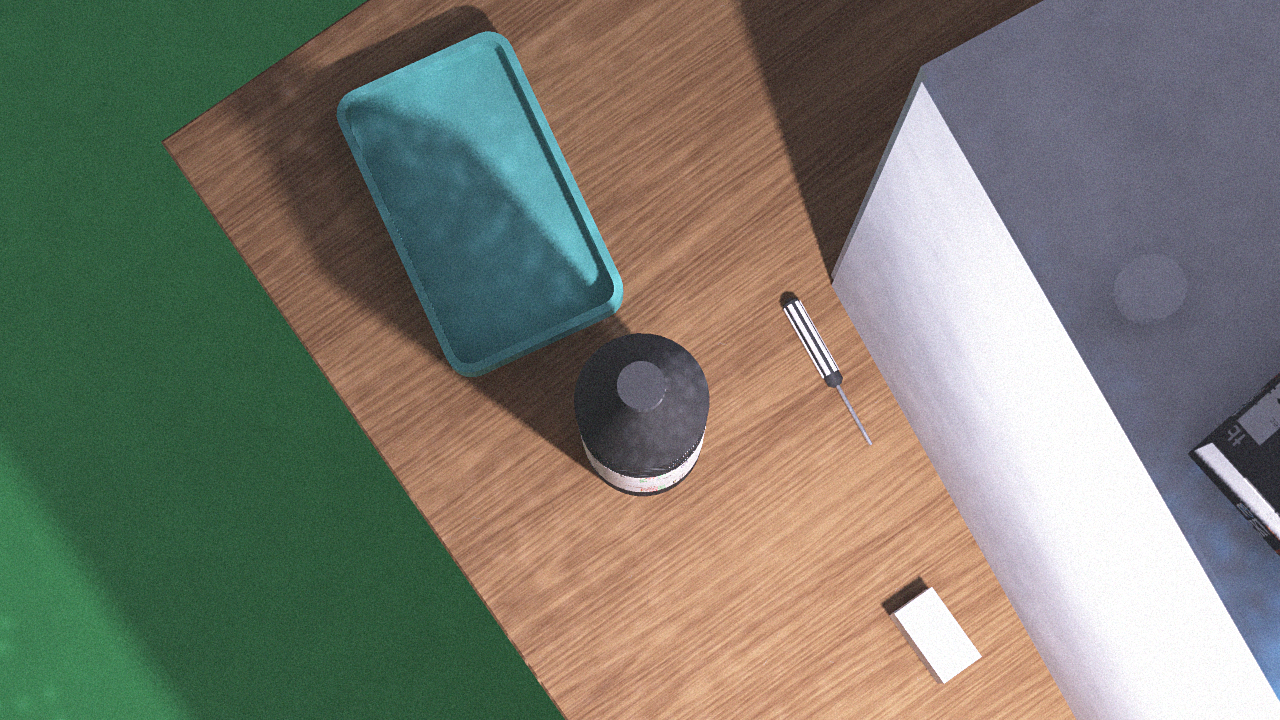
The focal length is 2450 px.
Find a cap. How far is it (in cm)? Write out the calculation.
Pixel: (1150, 289)
Edges: (1121, 311), (1178, 266)
Size in pixels = √((1178 − 1121)² + (311 − 266)²) = 73 px
Real size ≈ 3.5 cm
Distance from the camera = focal length × real size ÷ size in pixels = 2450 × 3.5 ÷ 73 = 117.5 cm
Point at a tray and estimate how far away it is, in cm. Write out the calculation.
Pixel: (480, 204)
Edges: (415, 62), (546, 345)
Size in pixels = √((546 − 415)² + (345 − 62)²) = 312 px
Real size ≈ 23.5 cm
Distance from the camera = focal length × real size ÷ size in pixels = 2450 × 23.5 ÷ 312 = 184.5 cm
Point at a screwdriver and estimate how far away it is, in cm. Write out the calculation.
Pixel: (818, 352)
Edges: (788, 298), (871, 444)
Size in pixels = √((871 − 788)² + (444 − 298)²) = 168 px
Real size ≈ 12.4 cm
Distance from the camera = focal length × real size ÷ size in pixels = 2450 × 12.4 ÷ 168 = 180.8 cm
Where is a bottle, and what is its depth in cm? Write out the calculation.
Pixel: (642, 413)
Edges: (575, 414), (707, 414)
Size in pixels = 707 − 575 = 132 px
Real size ≈ 8.5 cm
Distance from the camera = focal length × real size ÷ size in pixels = 2450 × 8.5 ÷ 132 = 157.8 cm
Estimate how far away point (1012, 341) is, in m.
1.330
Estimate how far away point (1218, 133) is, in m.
1.215
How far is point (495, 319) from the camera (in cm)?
182.4
